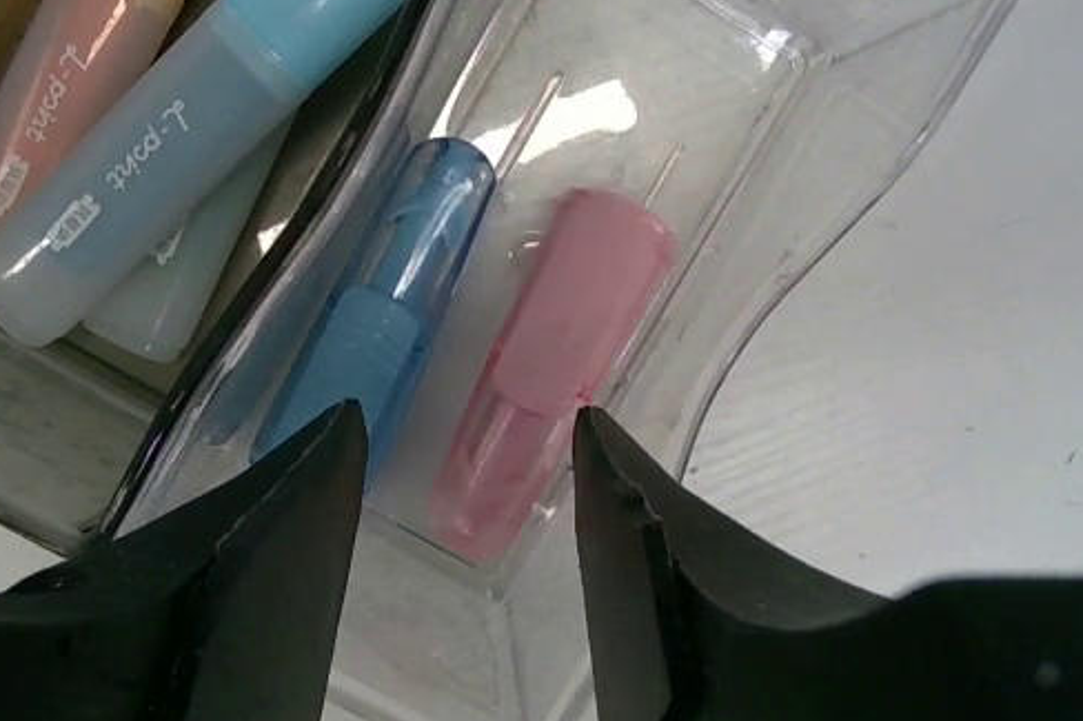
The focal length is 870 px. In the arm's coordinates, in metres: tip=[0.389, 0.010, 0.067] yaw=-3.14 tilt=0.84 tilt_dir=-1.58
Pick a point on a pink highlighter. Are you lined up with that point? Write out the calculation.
Pink highlighter: at (604, 258)
Where the gripper would land if lowered straight down: (473, 398)
Error right in the image: about 0.028 m
Error up in the image: about 0.031 m
Image right, in the arm's axes = (cos(yaw), sin(yaw)) = (cos(-3.14), sin(-3.14)) = (-1.000, -0.002)
Image up, in the arm's axes = (-sin(yaw), cos(yaw)) = (0.002, -1.000)
Move = error right * image right + error up * image up = 0.028 * (-1.000, -0.002) + 0.031 * (0.002, -1.000) = (-0.028, -0.031) m
Goal = tip + move = (0.389, 0.010) + (-0.028, -0.031) = (0.361, -0.021) m
Length of the move = sqrt((-0.028)^2 + (-0.031)^2) = 0.042 m
Lined up (within 0.02 m)? 0.042 >= 0.02, so no
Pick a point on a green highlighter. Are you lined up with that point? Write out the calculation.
Green highlighter: at (152, 313)
Where the gripper would land if lowered straight down: (473, 398)
Error right in the image: about -0.067 m
Error up in the image: about 0.018 m
Image right, in the arm's axes = (cos(yaw), sin(yaw)) = (cos(-3.14), sin(-3.14)) = (-1.000, -0.002)
Image up, in the arm's axes = (-sin(yaw), cos(yaw)) = (0.002, -1.000)
Move = error right * image right + error up * image up = -0.067 * (-1.000, -0.002) + 0.018 * (0.002, -1.000) = (0.067, -0.018) m
Goal = tip + move = (0.389, 0.010) + (0.067, -0.018) = (0.456, -0.008) m
Length of the move = sqrt(0.067^2 + (-0.018)^2) = 0.069 m
Lined up (within 0.02 m)? 0.069 >= 0.02, so no
